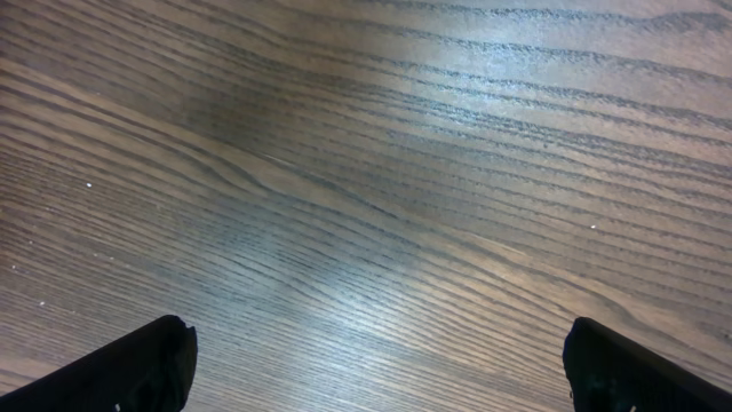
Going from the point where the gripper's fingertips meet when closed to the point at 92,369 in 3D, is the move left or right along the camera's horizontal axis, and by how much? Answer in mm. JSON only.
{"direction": "left", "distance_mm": 49}

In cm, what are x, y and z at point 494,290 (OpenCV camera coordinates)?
(6.4, 4.2, 18.7)

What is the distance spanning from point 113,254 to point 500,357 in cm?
20.9

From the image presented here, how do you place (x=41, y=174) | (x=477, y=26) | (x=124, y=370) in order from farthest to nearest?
(x=41, y=174) → (x=477, y=26) → (x=124, y=370)

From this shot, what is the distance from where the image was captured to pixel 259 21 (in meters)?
0.145

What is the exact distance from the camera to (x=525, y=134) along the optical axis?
6.28 inches

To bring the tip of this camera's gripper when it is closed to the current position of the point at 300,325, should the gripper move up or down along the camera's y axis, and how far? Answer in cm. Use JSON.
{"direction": "down", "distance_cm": 2.9}

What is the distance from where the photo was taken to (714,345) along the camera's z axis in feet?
0.646

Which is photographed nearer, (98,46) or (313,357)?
(98,46)

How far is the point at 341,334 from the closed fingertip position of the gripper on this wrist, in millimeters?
110

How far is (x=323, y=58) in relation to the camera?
15.0 cm

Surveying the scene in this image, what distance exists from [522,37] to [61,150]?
0.204m

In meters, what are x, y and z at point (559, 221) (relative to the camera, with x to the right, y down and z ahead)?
(0.090, 0.007, 0.173)

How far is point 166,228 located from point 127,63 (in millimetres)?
74

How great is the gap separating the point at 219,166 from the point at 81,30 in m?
0.073

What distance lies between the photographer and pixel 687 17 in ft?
0.468

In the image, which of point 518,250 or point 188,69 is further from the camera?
point 518,250

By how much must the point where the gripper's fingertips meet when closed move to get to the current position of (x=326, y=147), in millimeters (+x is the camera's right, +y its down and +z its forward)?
(-17, -60, 67)

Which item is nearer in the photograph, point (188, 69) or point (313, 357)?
point (188, 69)

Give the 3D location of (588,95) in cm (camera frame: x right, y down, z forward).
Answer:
(9.2, -4.6, 15.3)

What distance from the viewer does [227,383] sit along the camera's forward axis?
21.3 centimetres

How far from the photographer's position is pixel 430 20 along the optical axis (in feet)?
0.473

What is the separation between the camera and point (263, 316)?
19.5cm

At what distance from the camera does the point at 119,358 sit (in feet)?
0.233

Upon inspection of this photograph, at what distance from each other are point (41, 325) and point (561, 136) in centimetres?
28.1

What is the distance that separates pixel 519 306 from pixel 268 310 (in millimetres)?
130

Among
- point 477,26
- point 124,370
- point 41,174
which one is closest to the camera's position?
point 124,370
